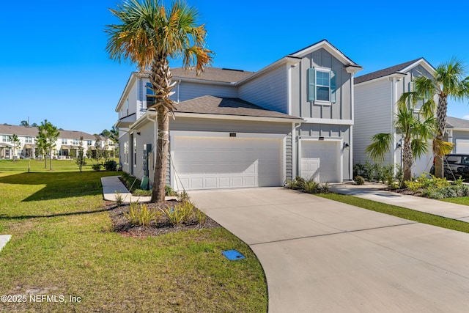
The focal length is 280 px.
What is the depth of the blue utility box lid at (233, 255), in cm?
462.7
